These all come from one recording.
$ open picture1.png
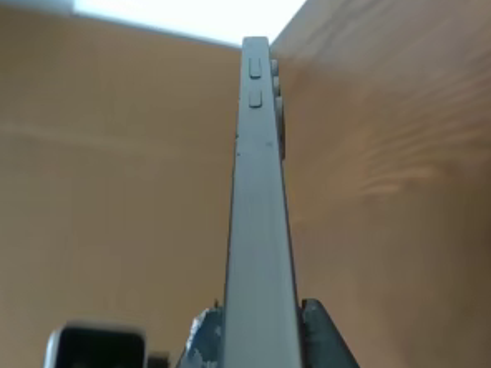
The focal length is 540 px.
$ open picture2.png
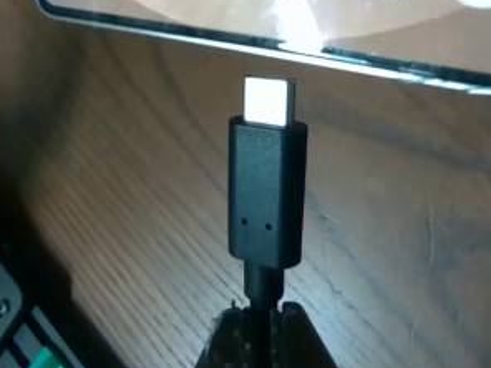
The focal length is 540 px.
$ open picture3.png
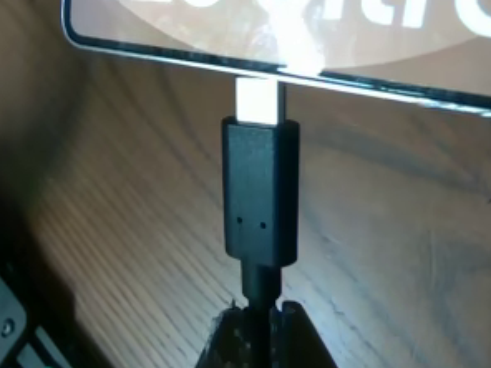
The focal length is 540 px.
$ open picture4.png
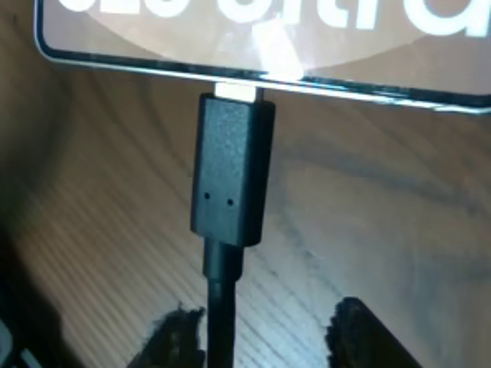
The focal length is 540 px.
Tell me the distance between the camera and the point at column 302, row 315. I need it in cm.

26.3 cm, roughly.

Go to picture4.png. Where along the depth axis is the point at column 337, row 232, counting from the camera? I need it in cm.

The point at column 337, row 232 sits about 26.1 cm away.

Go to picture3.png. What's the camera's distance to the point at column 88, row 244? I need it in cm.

I'd estimate 32.4 cm.

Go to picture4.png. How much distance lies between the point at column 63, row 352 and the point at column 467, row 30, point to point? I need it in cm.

Best guess: 30.5 cm.

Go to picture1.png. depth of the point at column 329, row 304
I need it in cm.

I'd estimate 60.9 cm.

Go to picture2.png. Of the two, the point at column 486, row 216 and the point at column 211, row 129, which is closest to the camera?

The point at column 486, row 216 is nearer the lens.

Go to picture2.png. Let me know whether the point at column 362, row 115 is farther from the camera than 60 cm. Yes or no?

no

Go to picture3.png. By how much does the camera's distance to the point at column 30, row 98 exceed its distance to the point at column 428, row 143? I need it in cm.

It's 11.0 cm farther away.

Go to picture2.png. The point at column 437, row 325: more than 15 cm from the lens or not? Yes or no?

yes

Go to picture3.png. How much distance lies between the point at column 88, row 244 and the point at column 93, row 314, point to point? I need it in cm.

Roughly 4.0 cm.

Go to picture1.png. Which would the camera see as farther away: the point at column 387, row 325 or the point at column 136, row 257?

It would be the point at column 136, row 257.

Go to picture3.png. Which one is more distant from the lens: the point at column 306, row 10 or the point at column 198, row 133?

The point at column 198, row 133 lies farther out.

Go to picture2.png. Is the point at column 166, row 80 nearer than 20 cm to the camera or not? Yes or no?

no

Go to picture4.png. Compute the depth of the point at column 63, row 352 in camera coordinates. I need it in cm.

It's 31.8 cm away.

